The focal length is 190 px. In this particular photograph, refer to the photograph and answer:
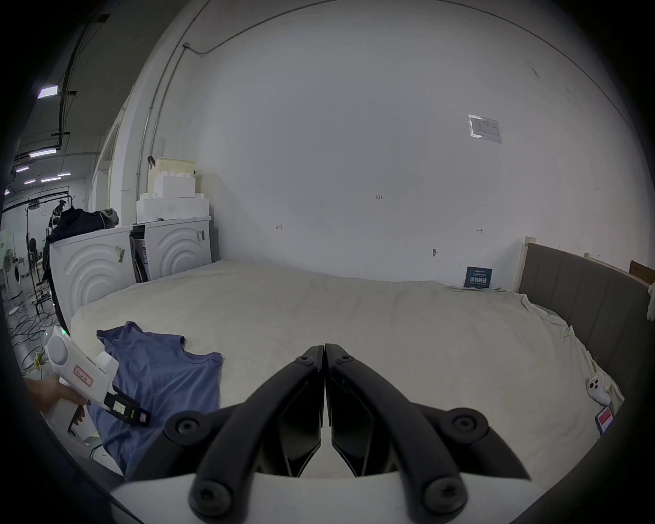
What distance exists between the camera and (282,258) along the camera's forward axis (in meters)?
1.31

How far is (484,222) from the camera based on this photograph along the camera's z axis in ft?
2.83

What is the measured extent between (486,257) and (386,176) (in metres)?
0.77

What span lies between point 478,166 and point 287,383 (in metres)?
1.29

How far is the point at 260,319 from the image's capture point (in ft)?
1.96

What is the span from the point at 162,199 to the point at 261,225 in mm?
743

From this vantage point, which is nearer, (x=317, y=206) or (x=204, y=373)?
(x=204, y=373)

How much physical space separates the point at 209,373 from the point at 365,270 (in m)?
0.96

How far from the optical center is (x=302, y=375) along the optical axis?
0.07m

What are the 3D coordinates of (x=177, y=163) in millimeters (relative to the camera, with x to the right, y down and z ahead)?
(-1204, -792, 1102)

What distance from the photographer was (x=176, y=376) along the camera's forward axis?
306 millimetres

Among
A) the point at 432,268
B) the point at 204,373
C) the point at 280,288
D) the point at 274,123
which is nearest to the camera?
the point at 204,373

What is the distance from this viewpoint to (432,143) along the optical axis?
0.86 metres

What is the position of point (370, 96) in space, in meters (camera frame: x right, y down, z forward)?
(0.261, -1.021, 0.888)

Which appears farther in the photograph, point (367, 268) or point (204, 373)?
point (367, 268)

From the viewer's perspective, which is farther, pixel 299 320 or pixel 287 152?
pixel 287 152

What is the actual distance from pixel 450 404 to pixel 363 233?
0.95 m

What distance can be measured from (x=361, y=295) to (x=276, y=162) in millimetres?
1020

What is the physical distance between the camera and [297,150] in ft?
3.65

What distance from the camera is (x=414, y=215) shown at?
0.99 m

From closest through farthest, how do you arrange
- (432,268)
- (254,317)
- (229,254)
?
1. (254,317)
2. (432,268)
3. (229,254)

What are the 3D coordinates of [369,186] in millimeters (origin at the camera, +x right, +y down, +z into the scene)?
(238, -436, 1036)

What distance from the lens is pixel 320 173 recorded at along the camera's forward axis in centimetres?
110.5
